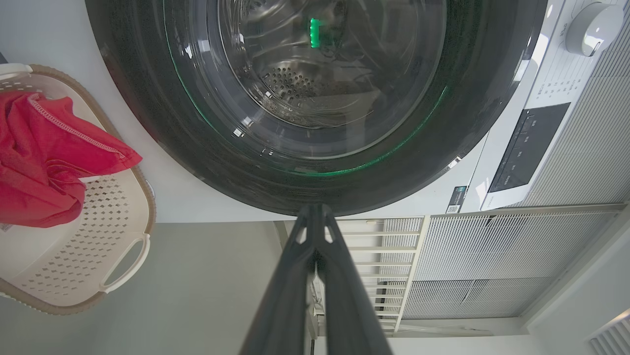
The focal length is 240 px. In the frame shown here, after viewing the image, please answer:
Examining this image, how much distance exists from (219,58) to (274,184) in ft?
0.65

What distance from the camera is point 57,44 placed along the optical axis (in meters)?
0.31

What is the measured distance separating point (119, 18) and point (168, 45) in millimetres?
53

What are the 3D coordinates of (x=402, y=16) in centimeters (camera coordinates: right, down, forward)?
(10.8, -18.9, 29.0)

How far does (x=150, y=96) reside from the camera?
0.30 metres

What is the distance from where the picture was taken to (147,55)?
278mm

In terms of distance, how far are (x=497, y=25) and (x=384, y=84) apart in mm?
135

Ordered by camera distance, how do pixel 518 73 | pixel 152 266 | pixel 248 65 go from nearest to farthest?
pixel 518 73, pixel 248 65, pixel 152 266

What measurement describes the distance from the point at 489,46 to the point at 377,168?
0.19m

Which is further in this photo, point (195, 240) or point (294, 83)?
point (195, 240)

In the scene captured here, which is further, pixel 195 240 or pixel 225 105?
pixel 195 240

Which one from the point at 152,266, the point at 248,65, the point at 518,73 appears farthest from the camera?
the point at 152,266

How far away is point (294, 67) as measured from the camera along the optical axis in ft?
1.15

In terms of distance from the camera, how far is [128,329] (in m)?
0.52

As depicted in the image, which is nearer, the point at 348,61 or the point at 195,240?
the point at 348,61

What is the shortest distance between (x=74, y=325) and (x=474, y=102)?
29.12 inches

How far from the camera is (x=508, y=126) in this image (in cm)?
34.1

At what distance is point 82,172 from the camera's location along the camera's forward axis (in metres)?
0.32

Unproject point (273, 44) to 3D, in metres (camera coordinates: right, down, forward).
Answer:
(-0.057, -0.176, 0.335)

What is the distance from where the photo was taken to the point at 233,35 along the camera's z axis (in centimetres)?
32.4

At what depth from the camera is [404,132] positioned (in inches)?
13.03

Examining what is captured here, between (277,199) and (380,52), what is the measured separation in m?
0.26

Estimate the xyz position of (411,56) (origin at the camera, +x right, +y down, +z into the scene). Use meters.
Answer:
(0.125, -0.145, 0.305)
